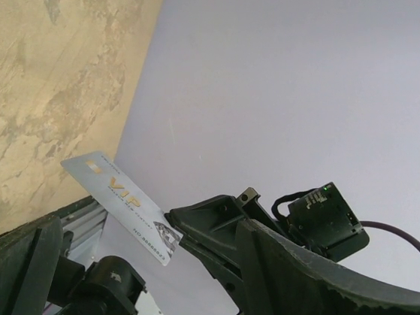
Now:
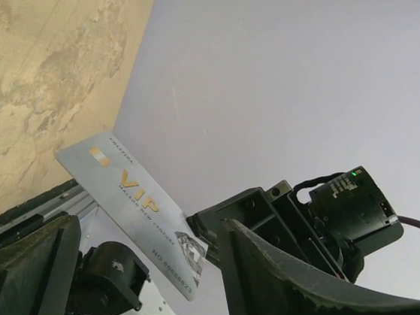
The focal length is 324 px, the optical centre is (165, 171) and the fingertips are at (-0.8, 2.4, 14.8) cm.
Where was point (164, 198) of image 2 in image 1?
[145, 199]
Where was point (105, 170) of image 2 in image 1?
[97, 175]
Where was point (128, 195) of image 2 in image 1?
[115, 193]
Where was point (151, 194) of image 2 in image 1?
[134, 194]
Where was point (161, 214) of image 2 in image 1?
[142, 208]
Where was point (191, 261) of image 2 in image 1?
[167, 241]
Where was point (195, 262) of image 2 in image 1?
[170, 243]
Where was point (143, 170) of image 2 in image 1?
[128, 179]
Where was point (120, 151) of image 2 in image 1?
[110, 165]
